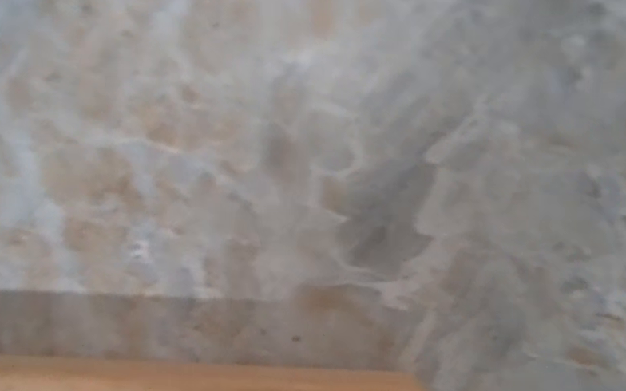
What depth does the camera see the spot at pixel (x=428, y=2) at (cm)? About 9.3 cm
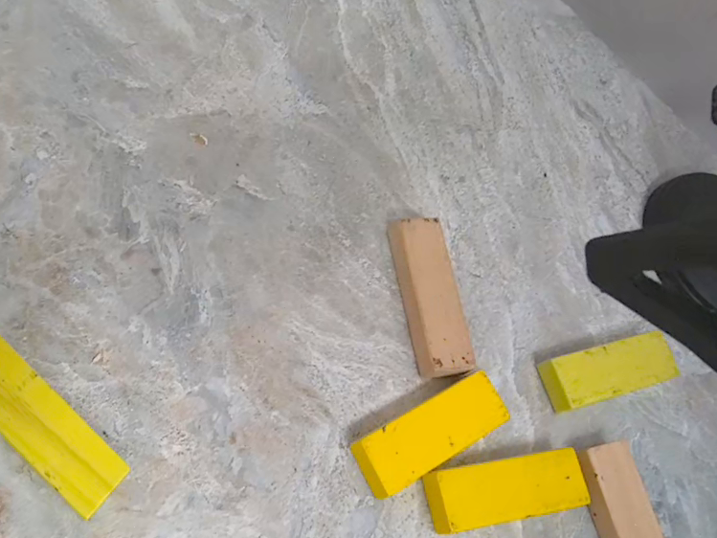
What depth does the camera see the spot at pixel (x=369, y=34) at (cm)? About 46.1 cm
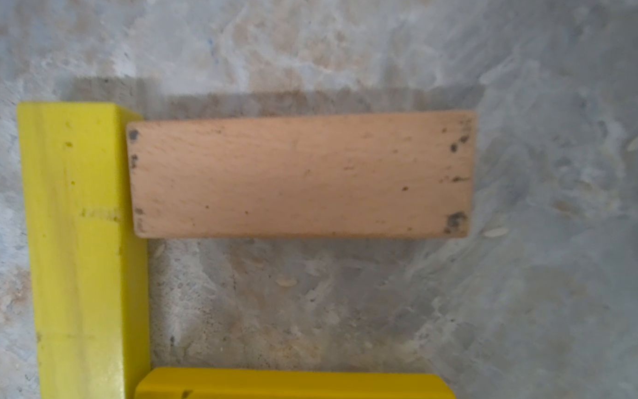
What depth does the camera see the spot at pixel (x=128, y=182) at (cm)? About 8.6 cm
